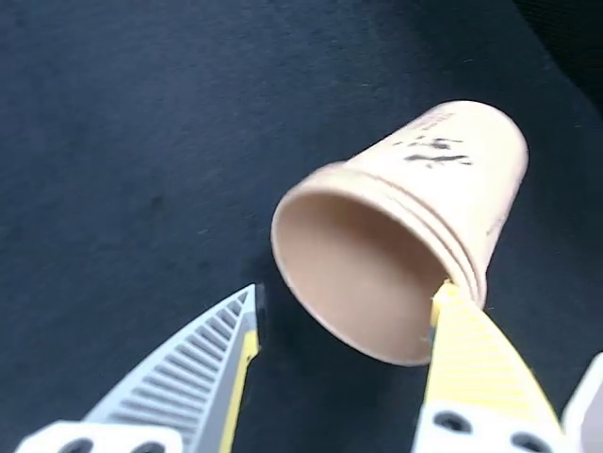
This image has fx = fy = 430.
As seen in the photo, which lies farther from the camera: the surface at (203, 433) or the surface at (211, 81)?
(A) the surface at (203, 433)
(B) the surface at (211, 81)
B
Depth reading at the surface at (279, 285)?
(A) 17.5 cm
(B) 8.5 cm
(C) 4.1 cm
A
If you stretched a string from the surface at (241, 68) straight to the surface at (203, 433), how long would it be?
(A) 15.7 cm
(B) 154.5 cm
(C) 72.1 cm
(D) 33.7 cm
A
